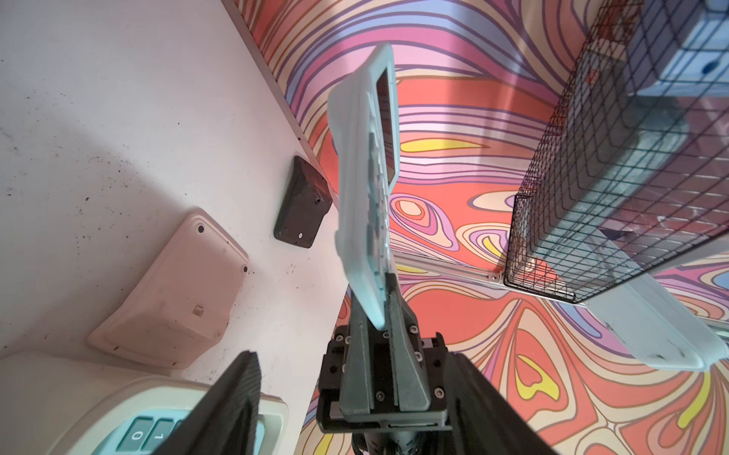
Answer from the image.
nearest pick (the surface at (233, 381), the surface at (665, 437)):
the surface at (233, 381)
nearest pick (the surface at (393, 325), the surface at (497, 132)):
the surface at (393, 325)
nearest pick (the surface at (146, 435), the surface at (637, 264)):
the surface at (146, 435)
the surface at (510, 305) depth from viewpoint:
724 millimeters
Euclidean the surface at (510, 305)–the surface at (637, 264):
560 millimeters
